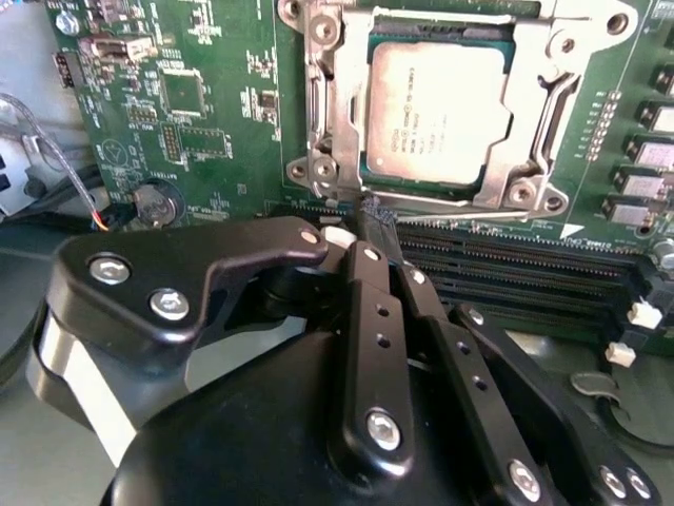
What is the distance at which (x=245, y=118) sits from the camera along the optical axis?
0.156 meters

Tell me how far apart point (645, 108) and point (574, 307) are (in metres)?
0.076

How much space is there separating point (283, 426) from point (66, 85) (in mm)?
164

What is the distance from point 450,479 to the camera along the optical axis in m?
0.069

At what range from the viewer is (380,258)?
0.122 metres

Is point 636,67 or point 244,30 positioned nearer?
point 636,67

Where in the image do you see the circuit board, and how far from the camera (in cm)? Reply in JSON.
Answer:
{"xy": [199, 94], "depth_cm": 15.6}

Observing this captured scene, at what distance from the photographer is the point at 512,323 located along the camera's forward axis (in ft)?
0.583

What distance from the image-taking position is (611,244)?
14.9cm

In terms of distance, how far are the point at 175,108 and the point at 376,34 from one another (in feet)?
0.275

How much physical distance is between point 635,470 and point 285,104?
0.465 feet

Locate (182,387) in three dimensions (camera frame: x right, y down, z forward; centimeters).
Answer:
(-2.6, 2.3, 7.0)

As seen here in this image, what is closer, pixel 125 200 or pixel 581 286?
pixel 581 286

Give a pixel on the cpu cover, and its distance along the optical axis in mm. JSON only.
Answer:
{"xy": [442, 100], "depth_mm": 128}

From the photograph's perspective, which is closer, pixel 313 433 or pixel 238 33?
pixel 313 433

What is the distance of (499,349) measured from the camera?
0.107 meters

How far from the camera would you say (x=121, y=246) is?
7.9cm

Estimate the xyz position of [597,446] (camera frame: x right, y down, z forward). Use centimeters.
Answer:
(5.5, 4.1, 8.6)

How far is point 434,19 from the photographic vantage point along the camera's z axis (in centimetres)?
11.9
